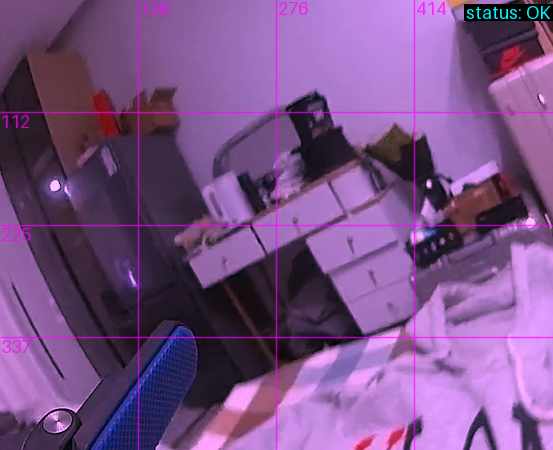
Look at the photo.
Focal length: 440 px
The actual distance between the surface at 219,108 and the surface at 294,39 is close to 0.53 m.
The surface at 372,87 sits 1.82 m from the camera.
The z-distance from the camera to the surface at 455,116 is 1.70 m.
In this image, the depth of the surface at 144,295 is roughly 2.13 m.
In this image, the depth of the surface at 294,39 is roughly 1.92 m.
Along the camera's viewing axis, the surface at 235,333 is 2.08 m out.
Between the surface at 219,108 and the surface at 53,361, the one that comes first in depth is the surface at 219,108.
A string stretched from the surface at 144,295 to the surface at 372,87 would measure 1.47 m.
